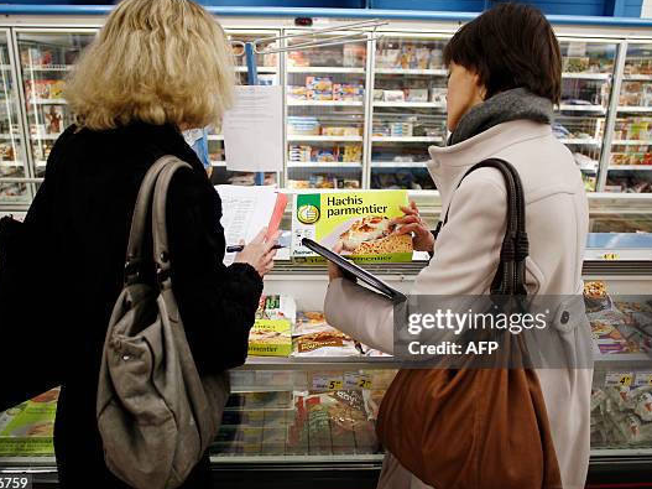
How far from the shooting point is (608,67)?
5.13 m

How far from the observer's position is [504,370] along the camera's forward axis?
1046 mm

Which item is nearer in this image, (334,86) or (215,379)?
(215,379)

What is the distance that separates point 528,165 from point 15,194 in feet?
18.5

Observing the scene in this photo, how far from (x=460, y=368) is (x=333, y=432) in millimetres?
927

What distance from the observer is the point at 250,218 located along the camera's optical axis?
1516 millimetres

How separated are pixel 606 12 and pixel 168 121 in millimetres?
5994

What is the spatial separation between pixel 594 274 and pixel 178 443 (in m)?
1.62

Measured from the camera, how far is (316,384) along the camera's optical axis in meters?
1.74

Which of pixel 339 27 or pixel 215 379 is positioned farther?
pixel 339 27

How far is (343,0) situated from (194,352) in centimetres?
530

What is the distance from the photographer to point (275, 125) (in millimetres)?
2364

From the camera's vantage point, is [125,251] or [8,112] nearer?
[125,251]

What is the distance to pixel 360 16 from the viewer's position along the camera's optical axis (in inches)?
172

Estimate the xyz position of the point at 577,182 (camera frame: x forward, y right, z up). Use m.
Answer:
(1.04, 0.48, 0.12)

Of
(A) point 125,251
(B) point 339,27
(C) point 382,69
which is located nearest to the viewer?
(A) point 125,251

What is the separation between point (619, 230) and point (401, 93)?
3171 mm

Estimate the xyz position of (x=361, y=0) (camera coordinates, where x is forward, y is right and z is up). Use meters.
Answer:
(5.43, 0.36, 2.42)

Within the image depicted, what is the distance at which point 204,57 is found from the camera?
1051mm

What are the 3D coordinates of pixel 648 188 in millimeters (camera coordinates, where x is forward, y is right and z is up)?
(5624, 3326, 573)

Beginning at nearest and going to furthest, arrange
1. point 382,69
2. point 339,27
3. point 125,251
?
point 125,251, point 339,27, point 382,69

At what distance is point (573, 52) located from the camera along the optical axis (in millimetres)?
5146

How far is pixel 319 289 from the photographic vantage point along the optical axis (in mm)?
1996
